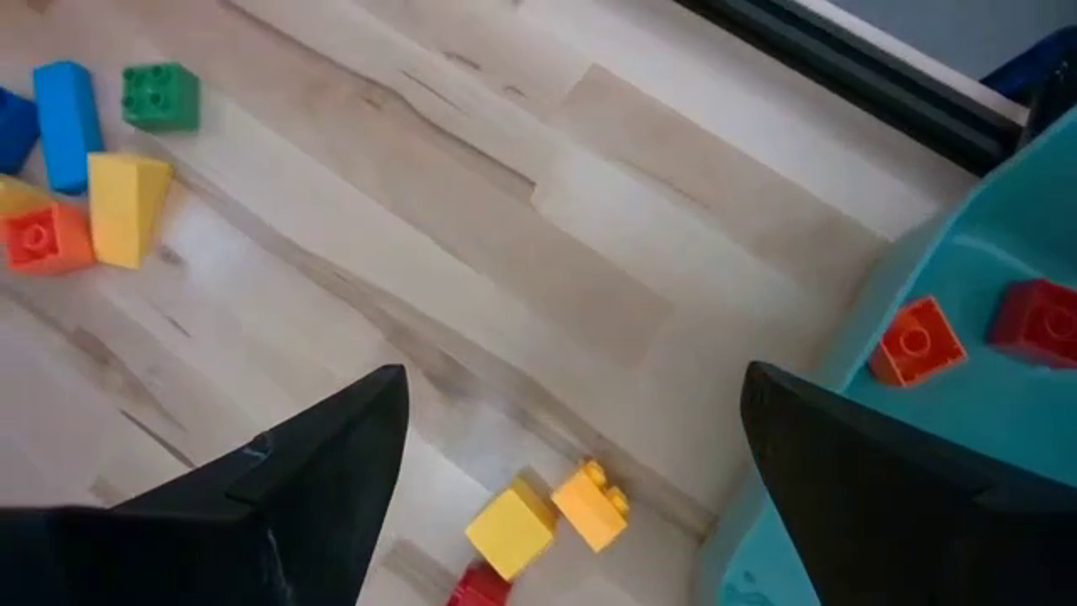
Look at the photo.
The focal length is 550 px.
Q: If the teal bin seen at <997, 403> swapped spots with whatever lies at the centre of the frame, would the centre item head right or left?
A. right
B. left
A: A
Q: With columns numbered from the left edge, is the column shift that would bring the red cube seen at <1034, 329> to the centre negative or positive?
A. positive
B. negative
A: B
Q: Working leftmost-first in the camera view, which should be grasped before the other, the red cube seen at <1034, 329> or the orange block seen at <51, 249>?
A. the red cube
B. the orange block
A: B
